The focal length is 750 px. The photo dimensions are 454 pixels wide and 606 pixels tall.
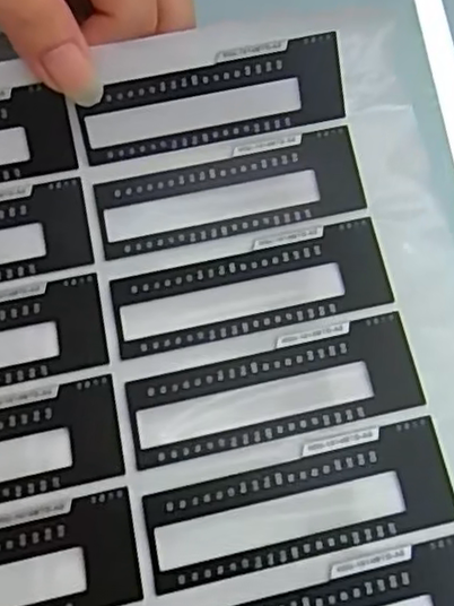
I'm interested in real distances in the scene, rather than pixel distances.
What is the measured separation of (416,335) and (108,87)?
4.86 inches

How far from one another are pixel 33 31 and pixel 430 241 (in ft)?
0.458

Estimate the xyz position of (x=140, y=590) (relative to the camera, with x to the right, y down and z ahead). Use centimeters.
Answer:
(-2.3, 7.7, 21.9)

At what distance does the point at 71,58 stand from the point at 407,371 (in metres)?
0.140

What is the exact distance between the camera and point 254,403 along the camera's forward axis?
9.07 inches

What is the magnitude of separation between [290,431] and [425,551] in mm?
49

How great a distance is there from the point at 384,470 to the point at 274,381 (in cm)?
4.0

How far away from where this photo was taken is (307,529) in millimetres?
224

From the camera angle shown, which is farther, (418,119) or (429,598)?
(418,119)

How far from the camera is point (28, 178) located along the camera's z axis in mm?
242

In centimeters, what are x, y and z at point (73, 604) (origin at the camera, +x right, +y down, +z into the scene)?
(-4.1, 7.9, 21.8)

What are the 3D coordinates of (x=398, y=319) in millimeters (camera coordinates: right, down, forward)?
(54, 5, 238)

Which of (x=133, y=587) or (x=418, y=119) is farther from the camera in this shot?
(x=418, y=119)

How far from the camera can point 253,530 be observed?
8.79 inches

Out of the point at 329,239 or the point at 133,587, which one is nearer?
the point at 133,587

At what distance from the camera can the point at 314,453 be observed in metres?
0.228

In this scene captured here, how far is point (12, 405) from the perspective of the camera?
232mm

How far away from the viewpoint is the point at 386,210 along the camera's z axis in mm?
244

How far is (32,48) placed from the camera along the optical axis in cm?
22.0

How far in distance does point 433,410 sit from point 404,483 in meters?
0.022

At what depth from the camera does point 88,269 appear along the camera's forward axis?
0.242 metres
